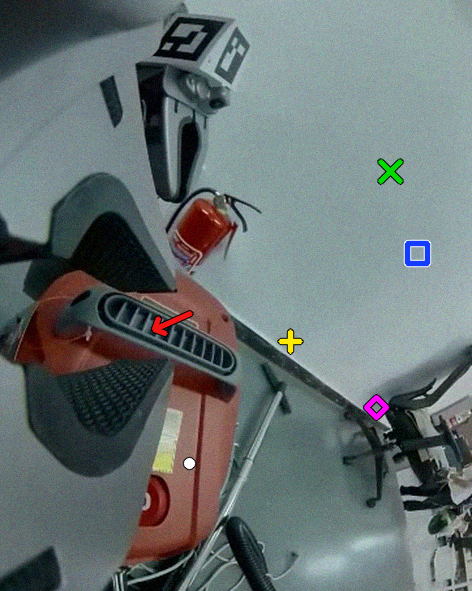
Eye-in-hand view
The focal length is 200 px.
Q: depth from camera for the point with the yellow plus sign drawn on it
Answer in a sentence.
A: The depth of the point with the yellow plus sign drawn on it is 880 mm.
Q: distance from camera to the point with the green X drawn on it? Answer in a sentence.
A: The point with the green X drawn on it is at a depth of 449 mm.
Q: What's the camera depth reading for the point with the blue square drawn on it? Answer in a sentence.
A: Along the camera's viewing axis, the point with the blue square drawn on it is 550 mm out.
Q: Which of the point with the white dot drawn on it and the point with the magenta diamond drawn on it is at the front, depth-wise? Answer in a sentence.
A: Weighing the point with the white dot drawn on it against the point with the magenta diamond drawn on it for camera distance, the nearer is the point with the white dot drawn on it.
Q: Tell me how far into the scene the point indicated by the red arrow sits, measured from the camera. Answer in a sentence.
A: In this image, the depth of the point indicated by the red arrow is roughly 130 mm.
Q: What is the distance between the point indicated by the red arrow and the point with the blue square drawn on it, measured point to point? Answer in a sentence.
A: From the point indicated by the red arrow to the point with the blue square drawn on it it is 858 mm.
